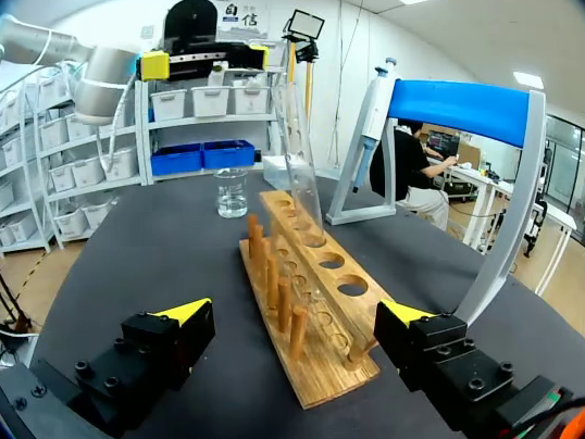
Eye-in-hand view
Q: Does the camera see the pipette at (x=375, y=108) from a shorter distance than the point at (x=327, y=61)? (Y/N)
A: Y.
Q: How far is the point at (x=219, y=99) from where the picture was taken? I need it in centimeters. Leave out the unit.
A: 147.8
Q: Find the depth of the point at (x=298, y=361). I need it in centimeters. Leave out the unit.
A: 15.9
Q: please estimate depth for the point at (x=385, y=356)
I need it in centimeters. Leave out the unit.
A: 17.2
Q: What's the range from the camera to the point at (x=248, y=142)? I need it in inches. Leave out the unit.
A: 81.1
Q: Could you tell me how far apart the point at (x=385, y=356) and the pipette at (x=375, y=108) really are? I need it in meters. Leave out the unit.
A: 0.319
